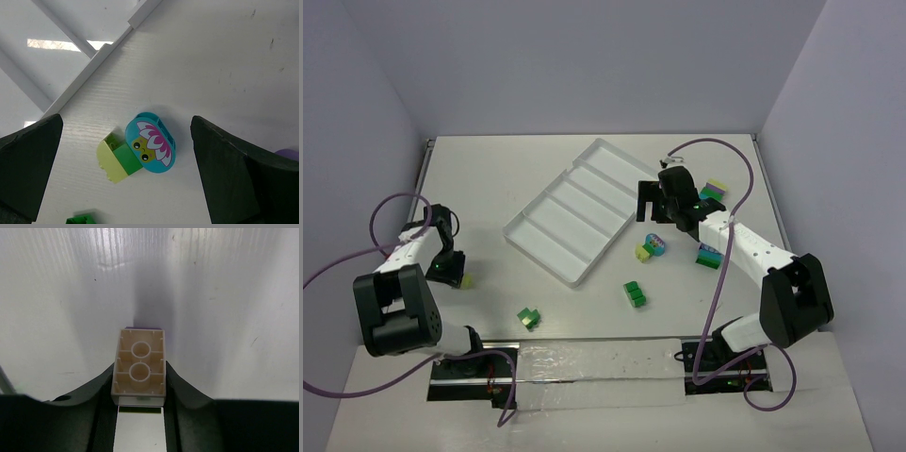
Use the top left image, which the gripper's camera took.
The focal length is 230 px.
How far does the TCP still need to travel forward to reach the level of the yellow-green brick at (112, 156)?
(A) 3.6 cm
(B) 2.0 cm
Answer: B
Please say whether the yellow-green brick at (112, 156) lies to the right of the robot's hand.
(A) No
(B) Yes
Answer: A
